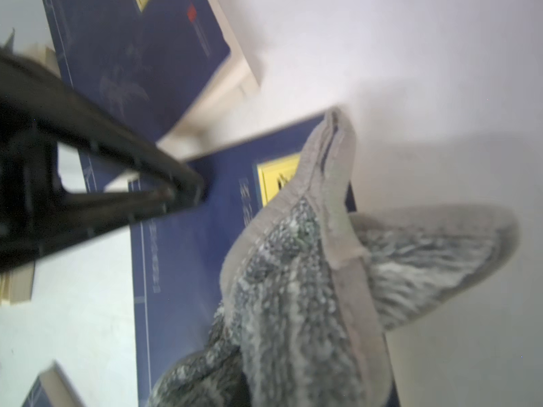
Measured from the camera, the book at pixel (186, 246) is 5.2 inches away.
Measured from the camera, pixel (463, 162) is 4.1 inches away.
The distance from the camera to pixel (273, 102) is 5.4 inches.
